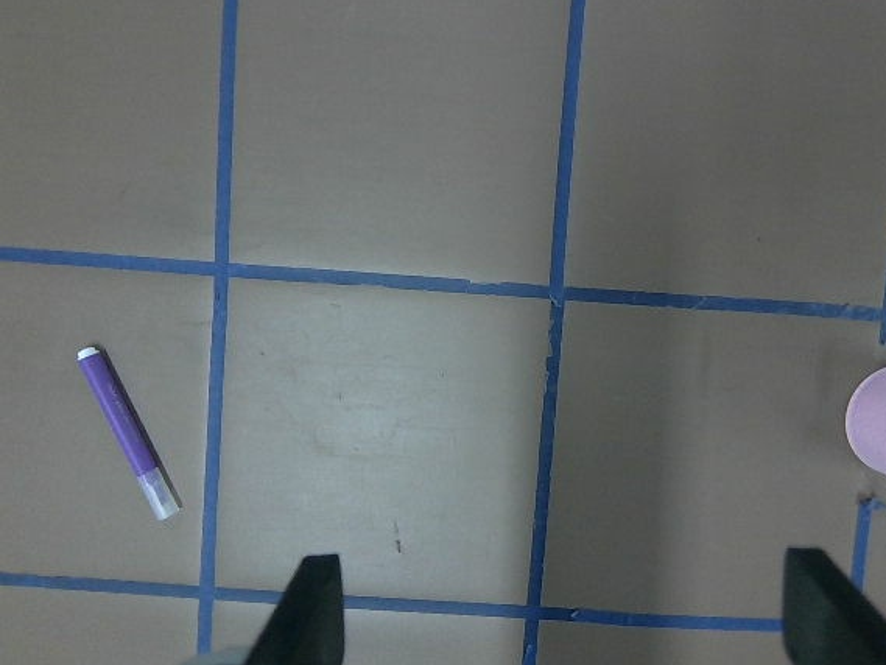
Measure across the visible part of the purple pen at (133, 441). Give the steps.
Physical size ≈ 13.4 cm
Edges: (87, 347), (170, 514)
Size in the image = √((170 - 87)² + (514 - 347)²) = 186 px
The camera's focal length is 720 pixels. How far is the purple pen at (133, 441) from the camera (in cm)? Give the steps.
Depth = focal length × physical size / size in the image = 720 × 13.4 / 186 = 51.9 cm
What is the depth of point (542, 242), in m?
0.52
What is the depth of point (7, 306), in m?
0.51
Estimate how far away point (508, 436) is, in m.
0.53
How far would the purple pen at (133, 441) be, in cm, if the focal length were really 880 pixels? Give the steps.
Depth = focal length × physical size / size in the image = 880 × 13.4 / 186 = 63.4 cm
